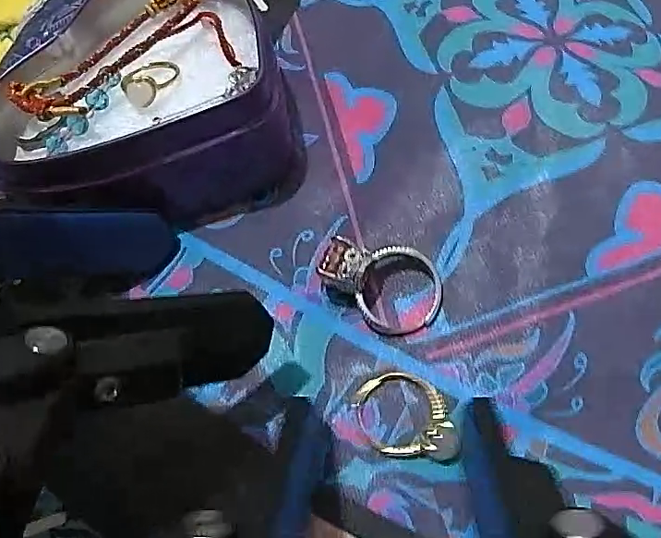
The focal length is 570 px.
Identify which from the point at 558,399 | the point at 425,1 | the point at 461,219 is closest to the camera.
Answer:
the point at 558,399

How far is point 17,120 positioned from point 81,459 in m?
0.10

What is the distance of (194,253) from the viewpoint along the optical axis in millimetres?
154

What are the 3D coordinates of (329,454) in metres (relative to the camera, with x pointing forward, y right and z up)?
(0.122, -0.001, -0.041)

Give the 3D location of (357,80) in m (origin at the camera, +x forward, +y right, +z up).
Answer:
(0.169, 0.008, 0.058)

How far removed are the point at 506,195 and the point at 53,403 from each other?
0.375ft

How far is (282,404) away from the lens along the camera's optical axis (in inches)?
5.14

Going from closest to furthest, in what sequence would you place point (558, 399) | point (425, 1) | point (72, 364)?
1. point (72, 364)
2. point (558, 399)
3. point (425, 1)

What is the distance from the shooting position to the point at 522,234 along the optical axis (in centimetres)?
13.6

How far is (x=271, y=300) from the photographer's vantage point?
0.473ft

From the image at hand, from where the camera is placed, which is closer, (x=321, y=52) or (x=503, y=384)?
(x=503, y=384)

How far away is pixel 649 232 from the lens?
0.13 m

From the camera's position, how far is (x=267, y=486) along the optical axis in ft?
0.30

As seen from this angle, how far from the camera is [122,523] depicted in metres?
0.12

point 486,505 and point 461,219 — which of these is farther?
point 461,219

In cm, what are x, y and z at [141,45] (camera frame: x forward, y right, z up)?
(16.7, -6.2, 7.1)

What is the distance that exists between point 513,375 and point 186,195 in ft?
0.32

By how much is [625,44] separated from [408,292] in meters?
0.10

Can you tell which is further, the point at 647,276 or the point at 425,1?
the point at 425,1

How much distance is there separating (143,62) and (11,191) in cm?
5.7

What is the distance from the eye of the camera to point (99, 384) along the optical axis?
3.36 inches

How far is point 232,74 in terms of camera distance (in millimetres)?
150

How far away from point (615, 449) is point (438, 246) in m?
0.07
